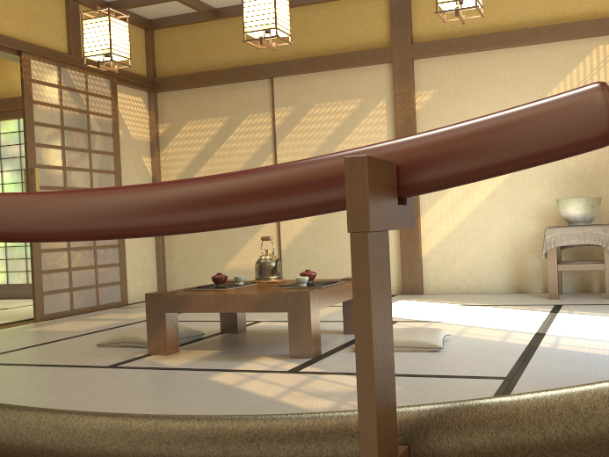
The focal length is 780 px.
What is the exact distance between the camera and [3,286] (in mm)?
9310

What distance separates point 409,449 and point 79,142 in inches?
270

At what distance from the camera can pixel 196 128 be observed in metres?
8.34

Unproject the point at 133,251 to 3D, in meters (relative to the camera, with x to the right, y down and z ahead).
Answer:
(-1.77, 0.24, 8.05)

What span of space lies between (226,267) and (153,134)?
165cm

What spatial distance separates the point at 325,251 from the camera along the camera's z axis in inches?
307

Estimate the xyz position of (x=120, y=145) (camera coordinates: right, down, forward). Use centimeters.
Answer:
(-187, -84, 794)

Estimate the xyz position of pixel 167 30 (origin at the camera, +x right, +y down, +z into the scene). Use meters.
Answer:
(-1.47, -2.13, 8.42)

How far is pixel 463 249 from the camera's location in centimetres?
728

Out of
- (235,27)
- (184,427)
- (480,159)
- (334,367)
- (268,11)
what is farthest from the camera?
(235,27)

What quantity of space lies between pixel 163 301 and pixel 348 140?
12.4 feet

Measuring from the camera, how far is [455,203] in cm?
729

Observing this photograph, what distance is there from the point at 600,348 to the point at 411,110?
3.88 m

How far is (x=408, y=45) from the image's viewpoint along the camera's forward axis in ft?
24.2

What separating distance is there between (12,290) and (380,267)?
931 centimetres

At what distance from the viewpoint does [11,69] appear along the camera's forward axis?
30.2 ft

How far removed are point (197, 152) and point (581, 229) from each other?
405 cm

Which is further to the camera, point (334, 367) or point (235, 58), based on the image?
point (235, 58)

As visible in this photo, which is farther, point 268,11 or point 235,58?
point 235,58

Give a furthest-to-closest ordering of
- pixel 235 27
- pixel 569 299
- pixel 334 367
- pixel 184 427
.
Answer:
1. pixel 235 27
2. pixel 569 299
3. pixel 334 367
4. pixel 184 427

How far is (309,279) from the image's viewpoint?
4.58 m

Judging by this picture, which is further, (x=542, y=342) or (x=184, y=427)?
(x=542, y=342)

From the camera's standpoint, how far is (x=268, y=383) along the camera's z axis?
341 centimetres
